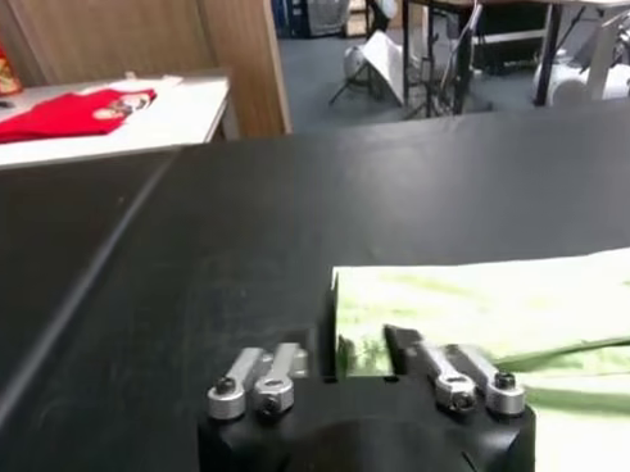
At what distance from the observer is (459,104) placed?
7.503 ft

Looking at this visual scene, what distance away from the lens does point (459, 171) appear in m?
0.50

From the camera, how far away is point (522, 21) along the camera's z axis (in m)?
3.54

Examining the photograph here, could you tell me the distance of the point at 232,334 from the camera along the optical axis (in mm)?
322

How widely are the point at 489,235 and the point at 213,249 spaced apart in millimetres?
266

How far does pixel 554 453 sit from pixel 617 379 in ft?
0.21

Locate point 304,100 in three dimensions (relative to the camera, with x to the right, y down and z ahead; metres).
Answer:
(-0.083, -1.153, 3.608)

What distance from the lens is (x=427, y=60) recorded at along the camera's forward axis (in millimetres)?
2218

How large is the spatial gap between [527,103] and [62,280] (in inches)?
127.43

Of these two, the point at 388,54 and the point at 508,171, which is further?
the point at 388,54

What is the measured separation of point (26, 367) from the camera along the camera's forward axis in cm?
31.9

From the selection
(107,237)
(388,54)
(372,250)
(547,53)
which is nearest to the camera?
(372,250)

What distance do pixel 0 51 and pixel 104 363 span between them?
116.8 centimetres

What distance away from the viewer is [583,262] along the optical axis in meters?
0.33

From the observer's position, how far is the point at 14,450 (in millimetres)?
261

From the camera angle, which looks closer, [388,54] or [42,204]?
[42,204]

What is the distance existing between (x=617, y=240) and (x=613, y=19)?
5.186 feet

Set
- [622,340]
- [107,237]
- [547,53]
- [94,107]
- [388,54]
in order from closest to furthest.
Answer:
[622,340]
[107,237]
[94,107]
[547,53]
[388,54]

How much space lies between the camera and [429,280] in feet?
1.05

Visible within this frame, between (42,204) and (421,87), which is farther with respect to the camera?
(421,87)

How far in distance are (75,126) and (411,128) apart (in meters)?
0.60

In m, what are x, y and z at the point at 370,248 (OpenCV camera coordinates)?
(0.052, 0.011, 0.393)

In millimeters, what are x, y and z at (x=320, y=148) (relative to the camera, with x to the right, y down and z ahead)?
(8, -124, 597)
